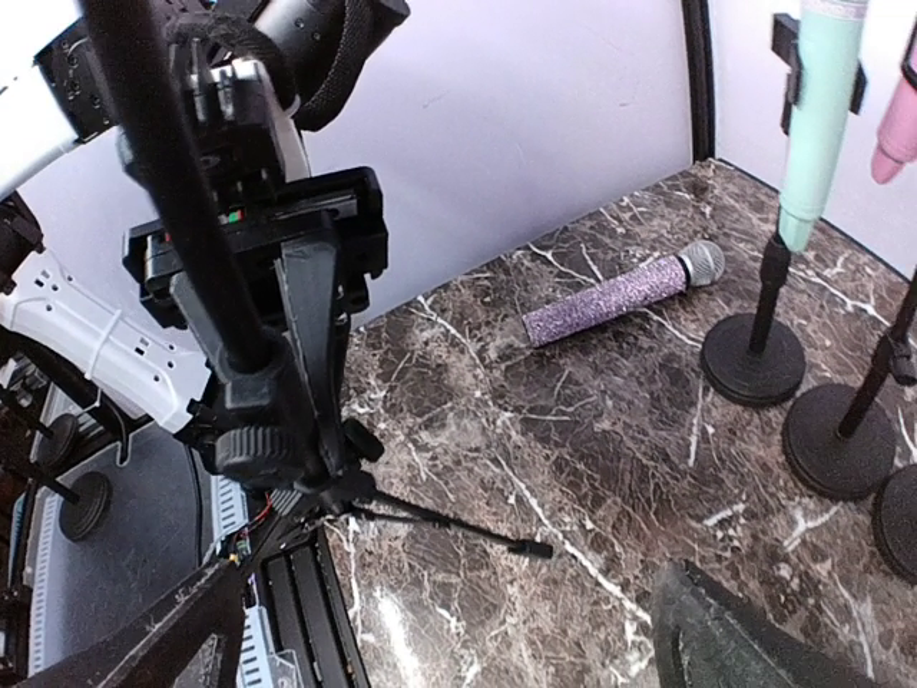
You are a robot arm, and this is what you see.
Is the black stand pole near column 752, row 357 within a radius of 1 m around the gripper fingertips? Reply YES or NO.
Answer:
YES
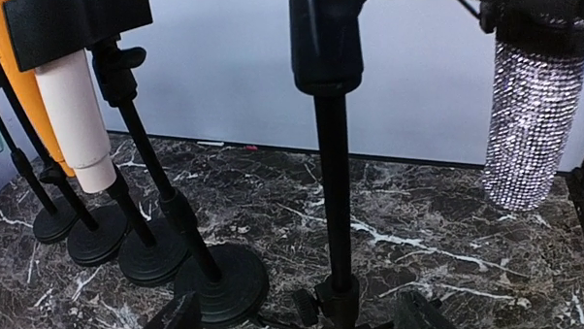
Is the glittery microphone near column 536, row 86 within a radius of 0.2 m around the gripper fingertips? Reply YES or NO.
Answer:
YES
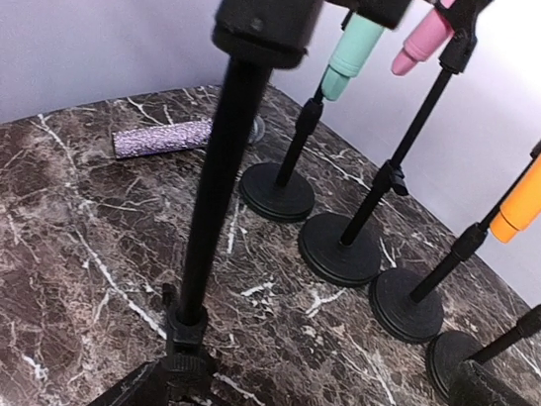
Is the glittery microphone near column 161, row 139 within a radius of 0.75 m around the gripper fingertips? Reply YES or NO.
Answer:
YES
